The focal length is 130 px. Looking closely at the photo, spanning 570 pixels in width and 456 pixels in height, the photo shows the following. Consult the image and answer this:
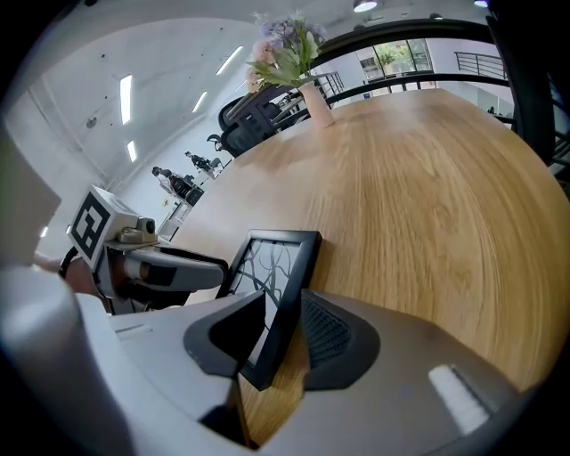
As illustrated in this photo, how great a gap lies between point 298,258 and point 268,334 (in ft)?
0.254

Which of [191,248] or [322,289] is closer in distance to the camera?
[322,289]

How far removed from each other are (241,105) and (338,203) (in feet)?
2.769

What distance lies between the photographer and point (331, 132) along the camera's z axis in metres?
0.282

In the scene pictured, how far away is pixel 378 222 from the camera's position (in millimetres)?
115

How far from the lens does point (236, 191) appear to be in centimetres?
38.4

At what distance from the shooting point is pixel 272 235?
0.547 feet

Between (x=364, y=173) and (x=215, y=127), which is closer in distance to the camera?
(x=364, y=173)

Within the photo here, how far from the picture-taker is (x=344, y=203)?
0.150 metres

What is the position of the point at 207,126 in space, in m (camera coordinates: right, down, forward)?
(-3.347, -4.276, 4.588)

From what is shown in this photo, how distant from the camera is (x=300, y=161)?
27.2cm

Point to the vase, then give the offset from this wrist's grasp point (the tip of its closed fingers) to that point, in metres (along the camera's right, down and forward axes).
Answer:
(318, 102), offset (0.096, -0.378, 0.171)

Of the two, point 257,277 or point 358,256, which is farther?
point 257,277

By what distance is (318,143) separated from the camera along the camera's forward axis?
0.921 ft

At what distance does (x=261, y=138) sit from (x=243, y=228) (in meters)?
0.818

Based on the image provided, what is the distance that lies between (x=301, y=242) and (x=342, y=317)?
0.285ft

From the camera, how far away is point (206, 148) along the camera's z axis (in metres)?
4.687

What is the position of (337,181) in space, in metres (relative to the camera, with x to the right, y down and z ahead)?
(0.074, -0.063, 0.178)
